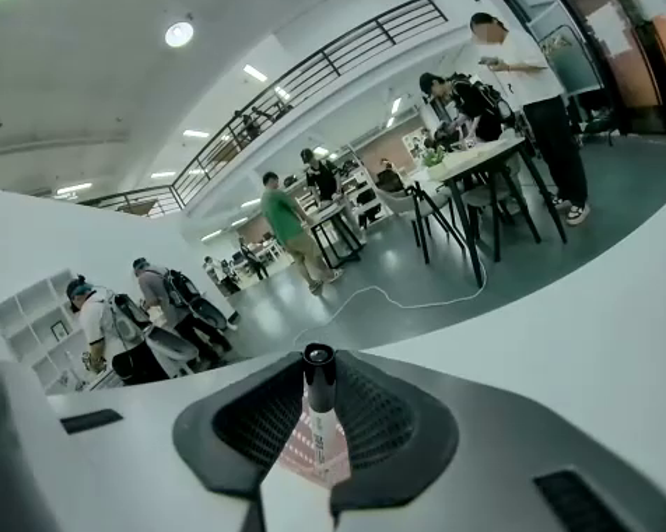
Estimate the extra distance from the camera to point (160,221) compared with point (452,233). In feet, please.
4.3

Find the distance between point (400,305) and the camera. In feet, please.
5.2

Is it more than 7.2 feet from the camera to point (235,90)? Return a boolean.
true

